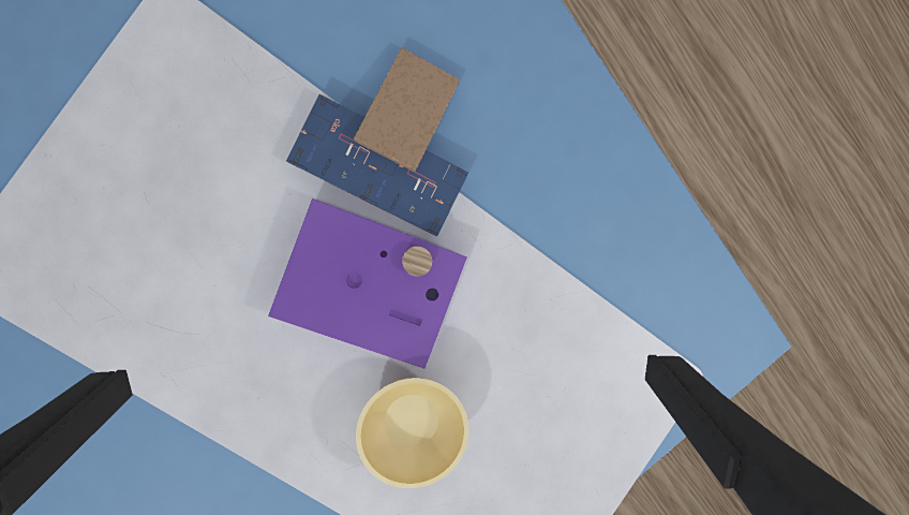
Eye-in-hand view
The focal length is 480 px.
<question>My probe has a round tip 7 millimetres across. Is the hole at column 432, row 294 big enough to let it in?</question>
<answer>yes</answer>
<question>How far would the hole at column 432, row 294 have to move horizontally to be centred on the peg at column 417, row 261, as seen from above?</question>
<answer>29 millimetres</answer>
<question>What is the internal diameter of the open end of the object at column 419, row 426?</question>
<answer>79 millimetres</answer>
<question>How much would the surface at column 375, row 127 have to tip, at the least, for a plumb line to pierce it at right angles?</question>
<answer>9 degrees</answer>
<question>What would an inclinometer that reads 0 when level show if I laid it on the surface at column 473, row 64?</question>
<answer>0 degrees</answer>
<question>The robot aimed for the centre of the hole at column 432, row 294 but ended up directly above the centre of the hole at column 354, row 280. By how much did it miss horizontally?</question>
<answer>61 millimetres</answer>
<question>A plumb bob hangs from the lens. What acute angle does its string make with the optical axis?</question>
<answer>9 degrees</answer>
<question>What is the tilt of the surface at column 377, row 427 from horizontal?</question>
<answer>44 degrees</answer>
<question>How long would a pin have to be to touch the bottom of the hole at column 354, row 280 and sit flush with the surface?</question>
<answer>3 millimetres</answer>
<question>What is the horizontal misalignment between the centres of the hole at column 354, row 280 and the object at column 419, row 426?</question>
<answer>125 millimetres</answer>
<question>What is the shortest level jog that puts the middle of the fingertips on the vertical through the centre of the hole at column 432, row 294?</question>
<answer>42 millimetres</answer>
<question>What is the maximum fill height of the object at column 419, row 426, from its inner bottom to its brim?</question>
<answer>24 millimetres</answer>
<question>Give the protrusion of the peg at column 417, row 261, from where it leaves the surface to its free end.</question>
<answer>8 millimetres</answer>
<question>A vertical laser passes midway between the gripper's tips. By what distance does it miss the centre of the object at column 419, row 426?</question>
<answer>130 millimetres</answer>
